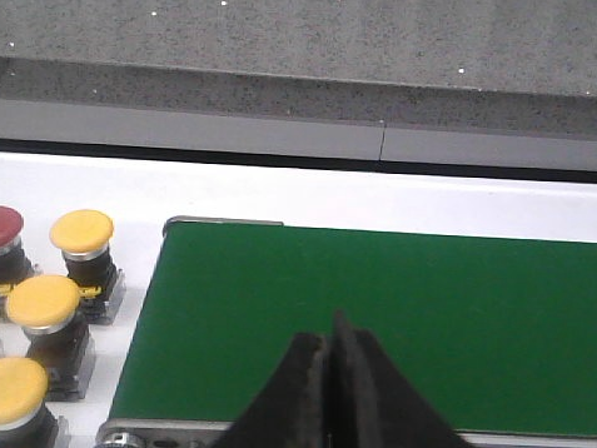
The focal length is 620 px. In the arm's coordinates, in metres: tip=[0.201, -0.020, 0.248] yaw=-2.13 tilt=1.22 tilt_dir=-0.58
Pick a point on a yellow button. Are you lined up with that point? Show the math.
Yellow button: pixel (8, 388)
Spot straight below the gripper: below the image
Gap right in the image ~ -0.142 m
Gap up in the image ~ 0.115 m
Image right, in the arm's axes = (cos(yaw), sin(yaw)) = (cos(-2.13), sin(-2.13)) = (-0.531, -0.848)
Image up, in the arm's axes = (-sin(yaw), cos(yaw)) = (0.848, -0.531)
Move = gap right * image right + gap up * image up = -0.142 * (-0.531, -0.848) + 0.115 * (0.848, -0.531) = (0.173, 0.059) m
Goal = tip + move = (0.201, -0.020) + (0.173, 0.059) = (0.374, 0.039) m
Distance to move = sqrt(0.173**2 + 0.059**2) = 0.183 m
Lined up (within 0.02 m)? 0.183 >= 0.02, so no
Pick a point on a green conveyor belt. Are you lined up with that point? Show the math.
Green conveyor belt: pixel (553, 338)
Spot straight below the gripper: below the image
Gap right in the image ~ 0.146 m
Gap up in the image ~ 0.166 m
Image right, in the arm's axes = (cos(yaw), sin(yaw)) = (cos(-2.13), sin(-2.13)) = (-0.531, -0.848)
Image up, in the arm's axes = (-sin(yaw), cos(yaw)) = (0.848, -0.531)
Move = gap right * image right + gap up * image up = 0.146 * (-0.531, -0.848) + 0.166 * (0.848, -0.531) = (0.063, -0.212) m
Goal = tip + move = (0.201, -0.020) + (0.063, -0.212) = (0.264, -0.232) m
Distance to move = sqrt(0.063**2 + (-0.212)**2) = 0.221 m
Lined up (within 0.02 m)? 0.221 >= 0.02, so no
